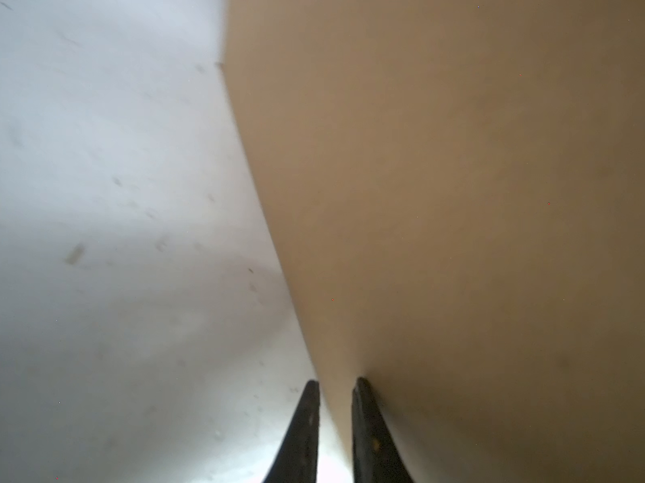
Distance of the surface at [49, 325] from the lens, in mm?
104
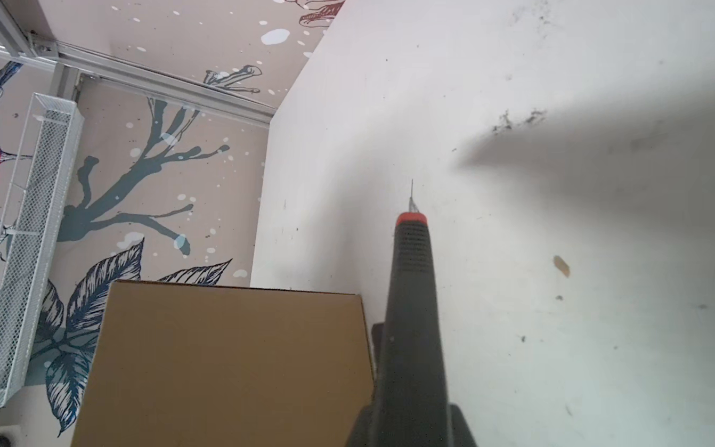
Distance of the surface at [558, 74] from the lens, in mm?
147
